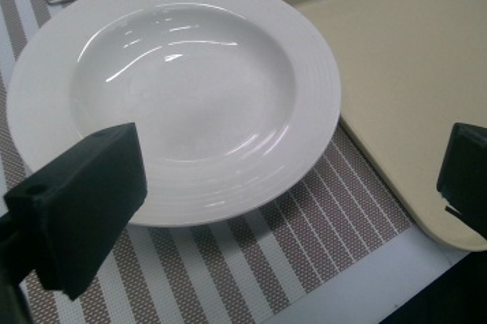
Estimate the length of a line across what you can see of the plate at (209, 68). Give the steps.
Physical span ≈ 20.4 cm
Edges: (7, 111), (338, 111)
Span in the image = 338 - 7 = 331 px
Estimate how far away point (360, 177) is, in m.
0.217
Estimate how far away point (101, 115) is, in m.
0.205
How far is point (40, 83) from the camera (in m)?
0.187
